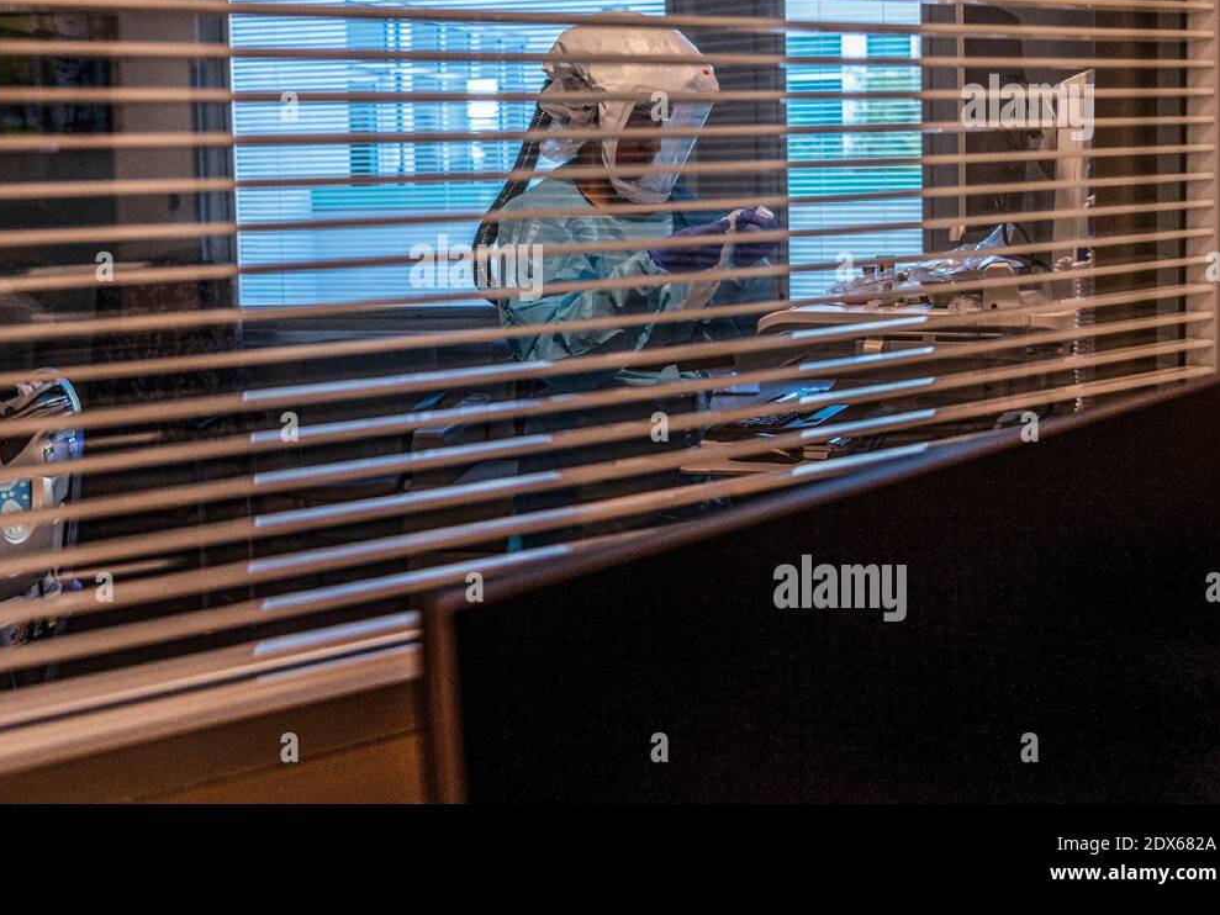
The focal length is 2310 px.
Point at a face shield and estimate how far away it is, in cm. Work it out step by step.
Location: (627, 102)
Endpoints: (566, 30), (682, 165)
Span in the image = √((682 - 566)² + (165 - 30)²) = 178 px
Actual span ≈ 32.3 cm
Depth = focal length × actual span / span in the image = 2310 × 32.3 / 178 = 419.2 cm
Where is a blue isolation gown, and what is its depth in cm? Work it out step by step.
Location: (610, 336)
Endpoints: (600, 530), (616, 217)
Span in the image = √((616 - 600)² + (530 - 217)²) = 313 px
Actual span ≈ 56.8 cm
Depth = focal length × actual span / span in the image = 2310 × 56.8 / 313 = 419.2 cm
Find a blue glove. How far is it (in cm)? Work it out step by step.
Location: (717, 249)
Endpoints: (654, 262), (775, 225)
Span in the image = √((775 - 654)² + (262 - 225)²) = 127 px
Actual span ≈ 23.2 cm
Depth = focal length × actual span / span in the image = 2310 × 23.2 / 127 = 422.0 cm
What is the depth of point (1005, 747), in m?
3.486
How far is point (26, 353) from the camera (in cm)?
355.8
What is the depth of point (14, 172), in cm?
347.9
